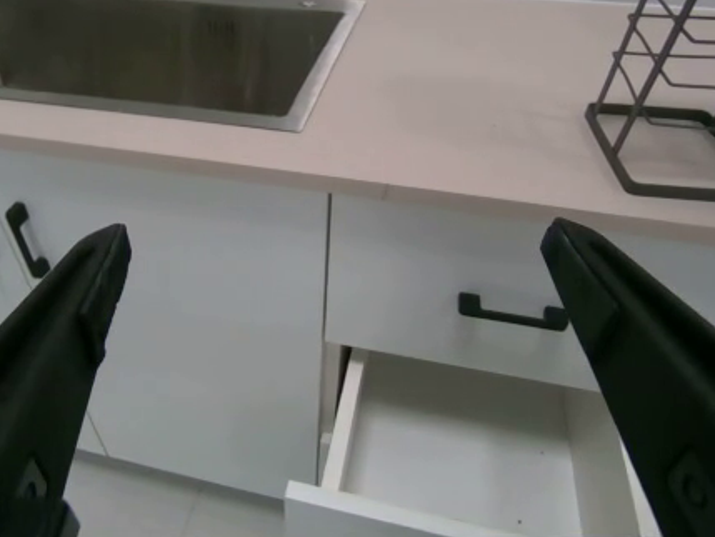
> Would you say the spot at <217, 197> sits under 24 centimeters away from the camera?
no
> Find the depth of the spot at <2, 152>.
around 51.8 centimeters
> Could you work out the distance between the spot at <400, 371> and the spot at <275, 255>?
around 34.1 centimeters
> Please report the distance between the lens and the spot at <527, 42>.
around 75.8 centimeters
